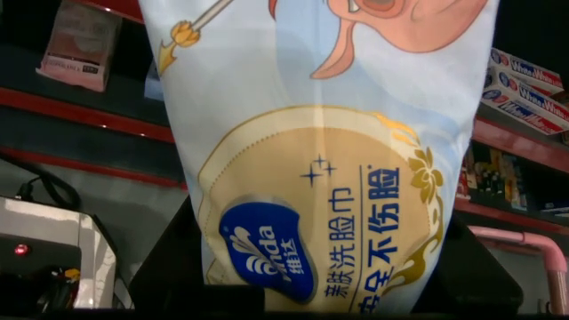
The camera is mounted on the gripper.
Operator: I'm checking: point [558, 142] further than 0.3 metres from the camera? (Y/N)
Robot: Y
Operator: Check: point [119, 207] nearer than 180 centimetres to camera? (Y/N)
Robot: Y
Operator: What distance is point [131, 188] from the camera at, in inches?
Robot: 42.7 inches
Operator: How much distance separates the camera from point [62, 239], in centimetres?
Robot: 86.2 centimetres
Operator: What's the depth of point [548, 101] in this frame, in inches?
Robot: 19.2 inches
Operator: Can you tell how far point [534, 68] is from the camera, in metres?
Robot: 0.499 metres
